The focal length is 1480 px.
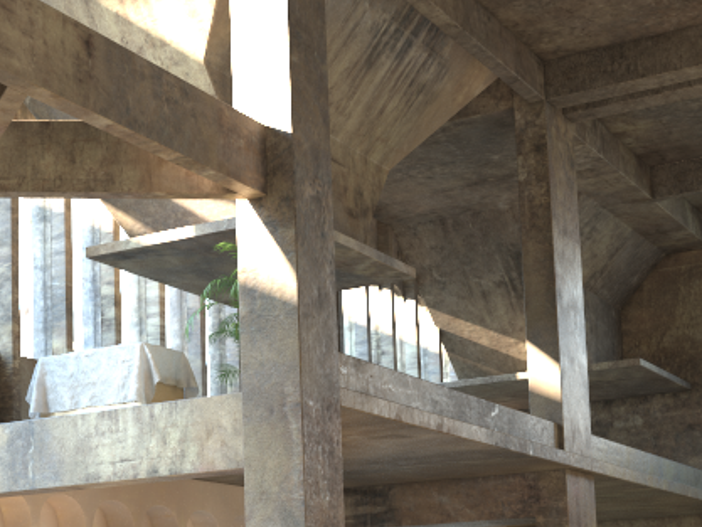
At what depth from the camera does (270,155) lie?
1347cm

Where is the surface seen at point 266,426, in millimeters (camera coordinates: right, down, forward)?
(-737, 1431, 12908)

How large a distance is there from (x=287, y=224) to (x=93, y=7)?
435 cm

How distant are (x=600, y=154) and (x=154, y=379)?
10.1 metres

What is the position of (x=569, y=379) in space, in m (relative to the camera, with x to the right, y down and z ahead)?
(2.90, 1.56, 19.79)

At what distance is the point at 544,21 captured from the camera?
760 inches

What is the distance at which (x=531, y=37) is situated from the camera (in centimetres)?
1979

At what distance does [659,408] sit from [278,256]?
1651 centimetres

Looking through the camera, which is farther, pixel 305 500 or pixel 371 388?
pixel 371 388

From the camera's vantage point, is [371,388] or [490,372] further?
[490,372]

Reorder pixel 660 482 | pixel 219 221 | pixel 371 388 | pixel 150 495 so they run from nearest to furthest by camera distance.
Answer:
pixel 371 388
pixel 219 221
pixel 150 495
pixel 660 482

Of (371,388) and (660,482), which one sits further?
(660,482)

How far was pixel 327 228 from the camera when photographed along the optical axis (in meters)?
13.7

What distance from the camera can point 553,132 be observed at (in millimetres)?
20548

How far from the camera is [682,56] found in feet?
64.5

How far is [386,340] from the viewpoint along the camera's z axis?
2535 centimetres

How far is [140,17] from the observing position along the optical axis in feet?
52.5

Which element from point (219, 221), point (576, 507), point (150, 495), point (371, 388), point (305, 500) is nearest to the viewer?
point (305, 500)

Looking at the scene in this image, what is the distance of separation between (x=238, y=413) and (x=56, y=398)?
109 inches

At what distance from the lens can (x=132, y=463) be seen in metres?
14.0

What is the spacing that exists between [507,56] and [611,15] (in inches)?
53.6

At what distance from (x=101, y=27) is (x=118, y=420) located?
4529mm

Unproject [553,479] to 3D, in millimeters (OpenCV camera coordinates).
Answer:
(2629, 2805, 19228)
